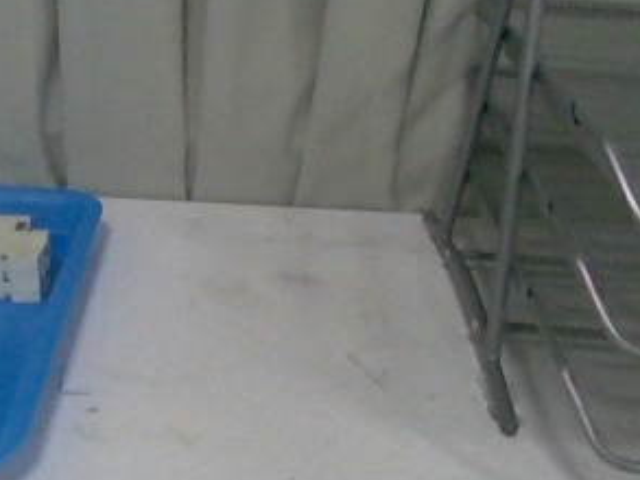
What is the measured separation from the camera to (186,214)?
29.57 inches

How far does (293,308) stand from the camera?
0.628 meters

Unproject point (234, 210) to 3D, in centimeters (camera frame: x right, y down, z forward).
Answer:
(-7.6, -2.5, 76.4)

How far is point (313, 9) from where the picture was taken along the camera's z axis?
0.681 metres

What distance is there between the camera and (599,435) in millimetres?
481

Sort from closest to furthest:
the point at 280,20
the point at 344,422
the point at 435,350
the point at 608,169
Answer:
the point at 608,169, the point at 344,422, the point at 435,350, the point at 280,20

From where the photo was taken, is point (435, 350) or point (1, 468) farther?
point (435, 350)

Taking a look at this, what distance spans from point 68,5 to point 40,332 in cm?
26.5

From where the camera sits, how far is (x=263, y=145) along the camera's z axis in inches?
29.05

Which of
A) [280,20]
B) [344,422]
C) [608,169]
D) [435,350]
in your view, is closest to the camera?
[608,169]

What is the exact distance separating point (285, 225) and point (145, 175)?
127mm

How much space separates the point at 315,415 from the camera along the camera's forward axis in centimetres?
52.5

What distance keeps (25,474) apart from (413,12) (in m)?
0.433

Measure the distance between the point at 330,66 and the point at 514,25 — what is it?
136 millimetres

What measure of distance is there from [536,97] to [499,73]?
90 mm

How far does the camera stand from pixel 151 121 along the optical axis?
2.323ft

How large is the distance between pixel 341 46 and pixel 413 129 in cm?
9.4

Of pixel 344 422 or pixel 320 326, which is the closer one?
pixel 344 422

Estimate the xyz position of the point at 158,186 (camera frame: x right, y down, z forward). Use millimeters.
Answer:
(-140, -46, 744)

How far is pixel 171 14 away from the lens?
0.662 metres

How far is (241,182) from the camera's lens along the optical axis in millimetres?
753

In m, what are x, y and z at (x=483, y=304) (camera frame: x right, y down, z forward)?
(0.113, 0.046, 0.635)
